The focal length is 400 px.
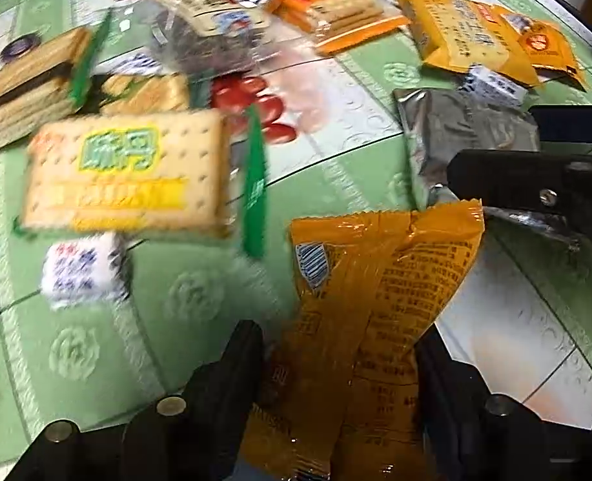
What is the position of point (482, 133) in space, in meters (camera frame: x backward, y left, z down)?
(-0.149, -0.077, -0.045)

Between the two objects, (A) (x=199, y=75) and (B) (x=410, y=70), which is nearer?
(A) (x=199, y=75)

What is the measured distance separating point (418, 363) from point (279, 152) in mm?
110

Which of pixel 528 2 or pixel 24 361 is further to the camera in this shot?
pixel 528 2

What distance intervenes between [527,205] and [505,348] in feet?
0.189

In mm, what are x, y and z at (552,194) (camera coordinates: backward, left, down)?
(-97, -73, -13)

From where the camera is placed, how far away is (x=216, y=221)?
0.441ft

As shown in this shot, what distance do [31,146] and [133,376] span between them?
10.1 cm

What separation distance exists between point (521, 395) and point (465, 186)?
0.079 meters

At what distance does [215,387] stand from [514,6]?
0.378 meters

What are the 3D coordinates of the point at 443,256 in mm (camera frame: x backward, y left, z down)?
(-101, -39, 4)

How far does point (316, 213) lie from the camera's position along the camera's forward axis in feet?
0.509

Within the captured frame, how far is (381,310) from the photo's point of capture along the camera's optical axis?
0.101m

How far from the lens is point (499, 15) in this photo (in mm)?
239

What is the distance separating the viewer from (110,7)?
0.247 m

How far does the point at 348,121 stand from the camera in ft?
0.600

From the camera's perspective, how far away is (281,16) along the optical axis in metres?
0.219

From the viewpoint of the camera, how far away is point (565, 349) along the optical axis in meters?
0.128

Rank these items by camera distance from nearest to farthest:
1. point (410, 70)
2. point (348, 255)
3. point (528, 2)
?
point (348, 255) → point (410, 70) → point (528, 2)

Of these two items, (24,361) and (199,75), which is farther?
(199,75)

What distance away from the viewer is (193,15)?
0.161 meters

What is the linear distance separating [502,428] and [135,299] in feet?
0.404

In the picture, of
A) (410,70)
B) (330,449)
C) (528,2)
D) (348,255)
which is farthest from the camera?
(528,2)
